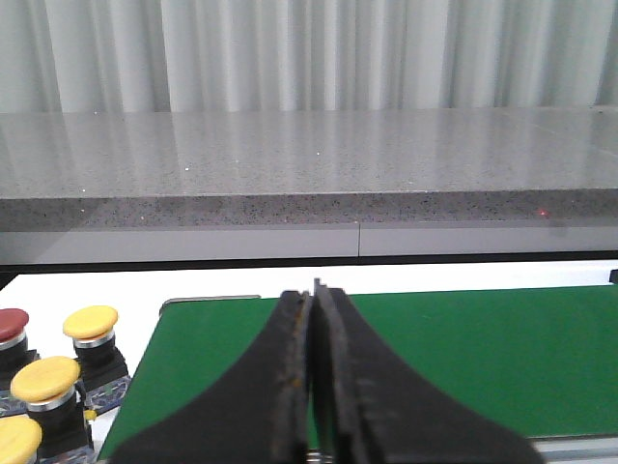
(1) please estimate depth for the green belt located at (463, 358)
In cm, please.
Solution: 32.0 cm from the camera.
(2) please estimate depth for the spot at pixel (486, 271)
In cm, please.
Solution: 57.1 cm from the camera.
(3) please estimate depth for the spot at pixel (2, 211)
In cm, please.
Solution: 58.0 cm from the camera.
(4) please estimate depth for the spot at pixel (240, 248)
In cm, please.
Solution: 60.2 cm from the camera.
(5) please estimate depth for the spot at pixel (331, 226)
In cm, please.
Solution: 58.6 cm from the camera.
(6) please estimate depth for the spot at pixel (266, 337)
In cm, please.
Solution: 9.0 cm from the camera.
